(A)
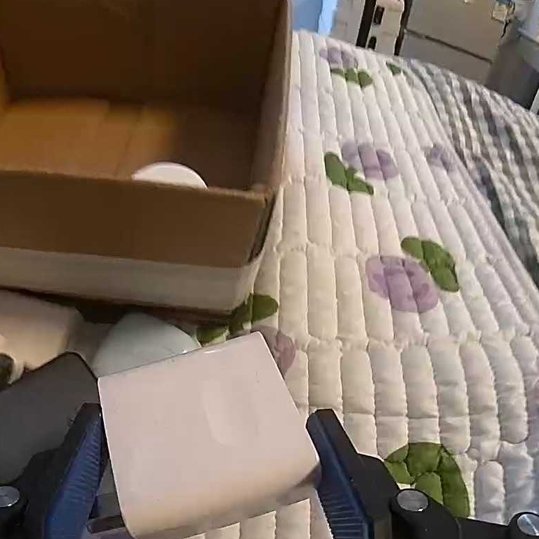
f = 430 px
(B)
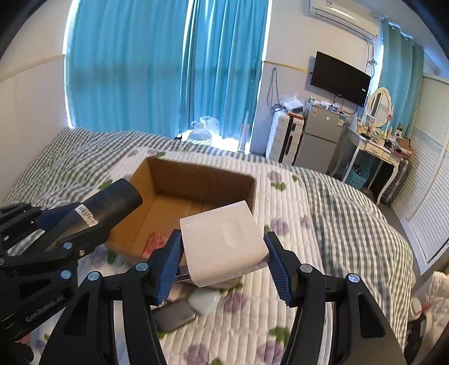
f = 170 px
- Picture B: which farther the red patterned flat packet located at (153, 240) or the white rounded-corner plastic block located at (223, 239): the red patterned flat packet
